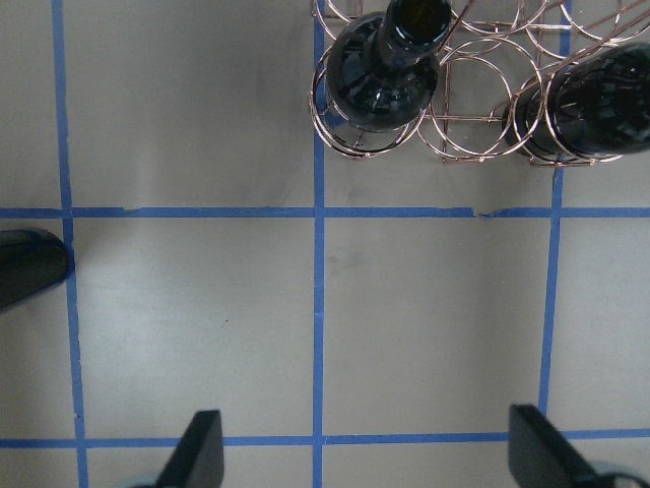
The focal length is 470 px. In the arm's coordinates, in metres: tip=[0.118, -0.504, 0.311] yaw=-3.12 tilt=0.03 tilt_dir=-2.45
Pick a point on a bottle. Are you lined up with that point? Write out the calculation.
Bottle: pixel (382, 63)
Spot straight below the gripper: (332, 279)
Error right in the image ≈ 0.022 m
Error up in the image ≈ 0.149 m
Image right, in the arm's axes = (cos(yaw), sin(yaw)) = (cos(-3.12), sin(-3.12)) = (-1.000, -0.022)
Image up, in the arm's axes = (-sin(yaw), cos(yaw)) = (0.022, -1.000)
Move = error right × image right + error up × image up = 0.022 × (-1.000, -0.022) + 0.149 × (0.022, -1.000) = (-0.019, -0.149) m
Goal = tip + move = (0.118, -0.504) + (-0.019, -0.149) = (0.099, -0.653) m
Distance to move = √((-0.019)² + (-0.149)²) = 0.150 m
Lined up (within 0.02 m)? 0.150 ≥ 0.02, so no
